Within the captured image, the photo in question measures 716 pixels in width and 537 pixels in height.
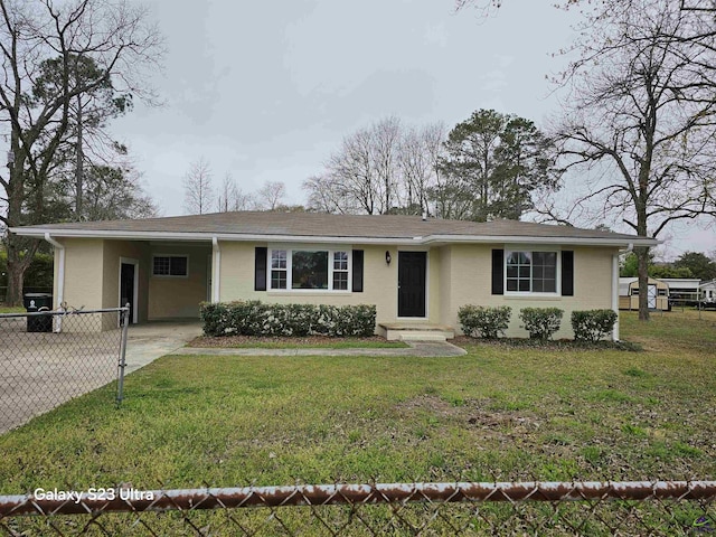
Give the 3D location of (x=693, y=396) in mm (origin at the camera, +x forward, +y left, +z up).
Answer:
(5859, -4695, -1795)

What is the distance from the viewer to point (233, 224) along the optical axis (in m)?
12.9

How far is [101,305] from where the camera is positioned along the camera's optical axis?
1151 cm

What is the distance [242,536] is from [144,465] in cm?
132

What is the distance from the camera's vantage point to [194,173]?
30812mm

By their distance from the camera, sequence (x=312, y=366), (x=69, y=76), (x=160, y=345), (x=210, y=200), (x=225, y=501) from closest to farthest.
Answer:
(x=225, y=501)
(x=312, y=366)
(x=160, y=345)
(x=69, y=76)
(x=210, y=200)

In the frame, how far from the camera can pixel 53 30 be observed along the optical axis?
1845cm

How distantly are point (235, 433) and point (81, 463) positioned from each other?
1.26m

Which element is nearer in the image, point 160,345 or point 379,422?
point 379,422

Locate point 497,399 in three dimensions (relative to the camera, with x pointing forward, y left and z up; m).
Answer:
(5.49, -1.83, -1.73)

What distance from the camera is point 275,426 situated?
14.1 ft

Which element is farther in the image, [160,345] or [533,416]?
[160,345]

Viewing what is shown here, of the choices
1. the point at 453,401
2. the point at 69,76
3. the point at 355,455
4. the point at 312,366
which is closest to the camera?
the point at 355,455

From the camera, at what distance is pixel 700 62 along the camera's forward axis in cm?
870

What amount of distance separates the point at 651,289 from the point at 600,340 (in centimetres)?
1740

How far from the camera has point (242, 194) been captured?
1300 inches

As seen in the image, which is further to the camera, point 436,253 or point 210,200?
point 210,200

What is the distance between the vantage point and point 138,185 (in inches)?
1113

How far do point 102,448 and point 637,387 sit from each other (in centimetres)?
702

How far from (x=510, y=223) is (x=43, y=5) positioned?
2152cm

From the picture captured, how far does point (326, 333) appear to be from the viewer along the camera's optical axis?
11344 mm

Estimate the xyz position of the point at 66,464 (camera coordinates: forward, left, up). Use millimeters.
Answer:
(3373, 2351, -1584)

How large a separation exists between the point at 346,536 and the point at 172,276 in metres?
14.8
